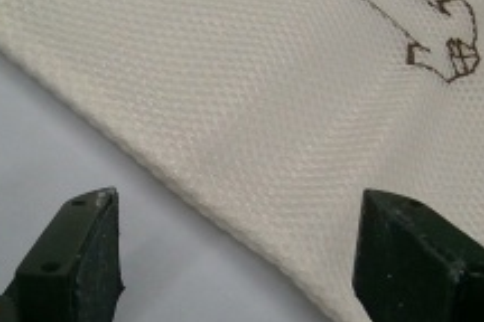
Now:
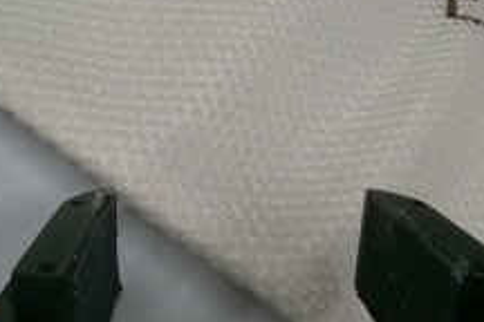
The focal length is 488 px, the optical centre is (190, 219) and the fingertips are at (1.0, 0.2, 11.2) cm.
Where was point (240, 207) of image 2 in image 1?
[255, 194]
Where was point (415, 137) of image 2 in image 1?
[382, 151]
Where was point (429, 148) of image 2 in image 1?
[392, 160]
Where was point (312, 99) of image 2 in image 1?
[306, 119]
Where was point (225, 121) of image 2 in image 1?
[242, 132]
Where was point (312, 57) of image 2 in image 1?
[306, 87]
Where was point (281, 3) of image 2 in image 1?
[284, 45]
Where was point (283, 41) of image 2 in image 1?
[283, 74]
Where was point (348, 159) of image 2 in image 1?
[333, 165]
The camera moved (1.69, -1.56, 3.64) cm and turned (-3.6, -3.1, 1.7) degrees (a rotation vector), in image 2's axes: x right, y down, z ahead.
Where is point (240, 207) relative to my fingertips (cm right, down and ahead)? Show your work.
Same point in image 1: (255, 194)
Lens distortion: small
Without the rotation = (255, 194) rotated by (3.6, 3.1, -1.7) degrees = (281, 160)
Disparity in y = 160 - 207 = -47 px
Pixels from centre = 160 - 219 = -59 px
Depth = (focal length × move down - pixels from centre × move ahead) / disparity = (488 × (-1.56) - (-59) × 3.64) / (-47) = (-761.28 - (-214.76)) / (-47) = -546.52 / (-47) = 11.6 cm
Right of the camera = (x - centre x) × depth / focal length = (240 - 190) × 11.6 / 488 = 1.2 cm
Down from the camera = (y - centre y) × depth / focal length = (207 - 219) × 11.6 / 488 = -0.3 cm
Offset = (right, down, depth) - fingertips = (1.2, -0.3, 11.6) - (1.0, 0.2, 11.2) = (0.2, -0.5, 0.4) cm
Between the fingers? maybe
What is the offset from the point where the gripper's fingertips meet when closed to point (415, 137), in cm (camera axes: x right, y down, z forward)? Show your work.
Same point in image 1: (382, 151)
Lens distortion: small
Without the rotation = (382, 151) rotated by (3.6, 3.1, -1.7) degrees = (413, 111)
Disparity in y = 111 - 137 = -26 px
Pixels from centre = 111 - 219 = -108 px
Depth = (focal length × move down - pixels from centre × move ahead) / disparity = (488 × (-1.56) - (-108) × 3.64) / (-26) = (-761.28 - (-393.12)) / (-26) = -368.16 / (-26) = 14.2 cm
Right of the camera = (x - centre x) × depth / focal length = (415 - 190) × 14.2 / 488 = 6.5 cm
Down from the camera = (y - centre y) × depth / focal length = (137 - 219) × 14.2 / 488 = -2.4 cm
Offset = (right, down, depth) - fingertips = (6.5, -2.4, 14.2) - (1.0, 0.2, 11.2) = (5.5, -2.6, 3.0) cm
Between the fingers? no
